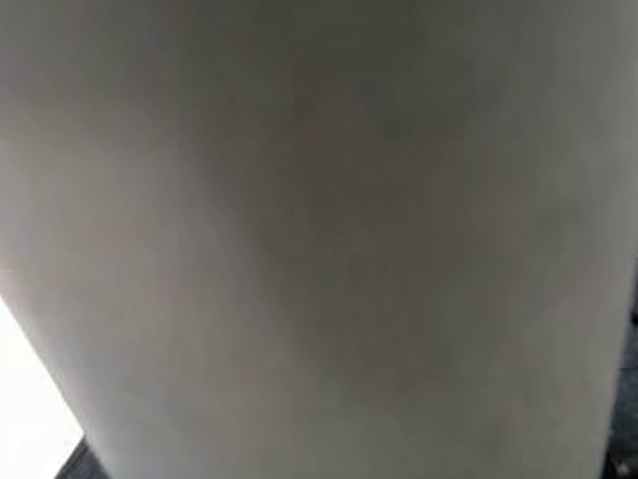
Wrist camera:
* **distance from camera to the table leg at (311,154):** 0.040 metres
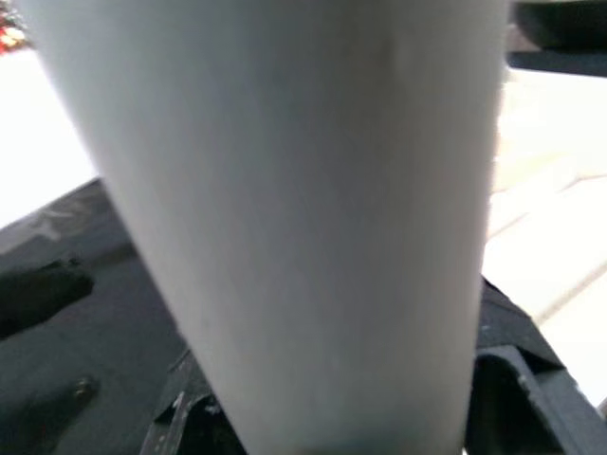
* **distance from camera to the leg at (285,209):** 0.045 metres
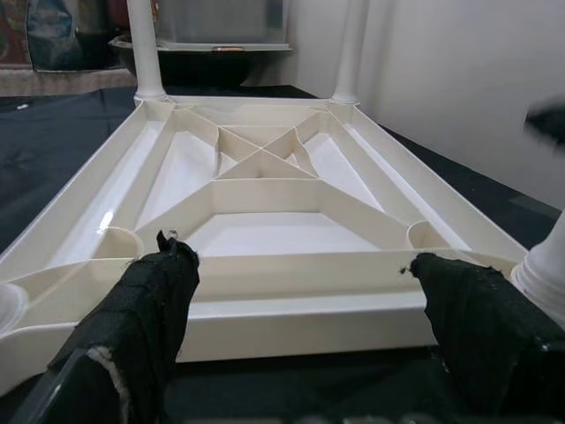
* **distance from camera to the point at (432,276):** 0.098 metres
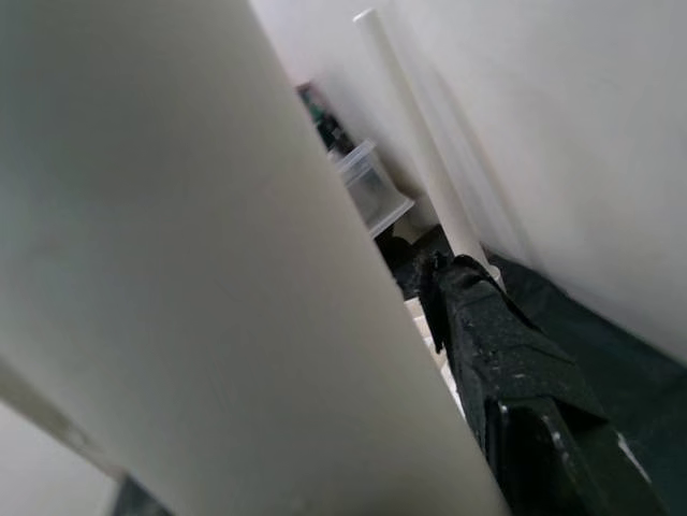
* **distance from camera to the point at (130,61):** 0.055 metres
